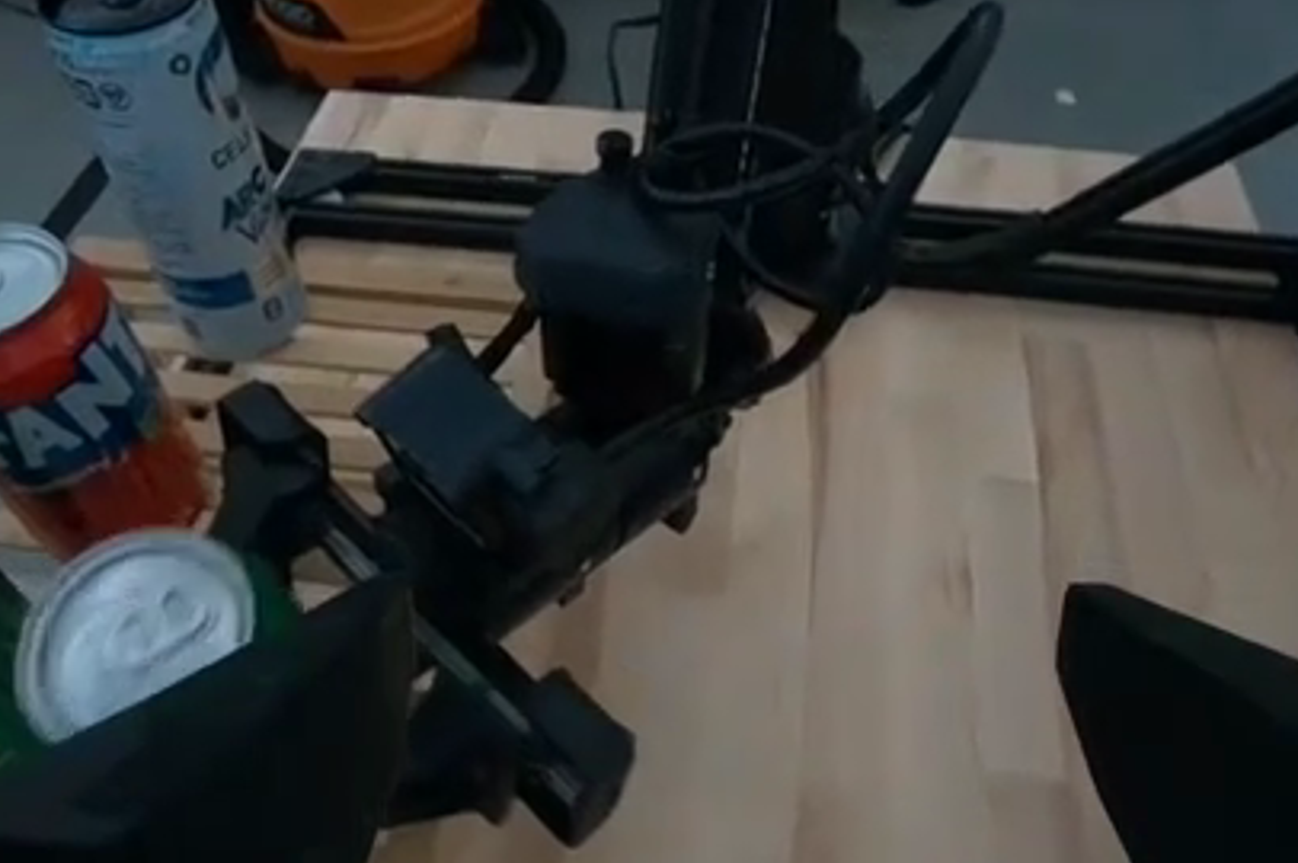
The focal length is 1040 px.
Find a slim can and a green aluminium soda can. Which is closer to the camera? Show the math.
Slim can: at (139, 46), depth ≈ 34.8 cm
Green aluminium soda can: at (161, 599), depth ≈ 24.1 cm
Comparison: 24.1 < 34.8
Closer to the camera: green aluminium soda can
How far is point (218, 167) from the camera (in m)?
0.386
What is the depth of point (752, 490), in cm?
63.1
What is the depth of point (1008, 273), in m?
0.736
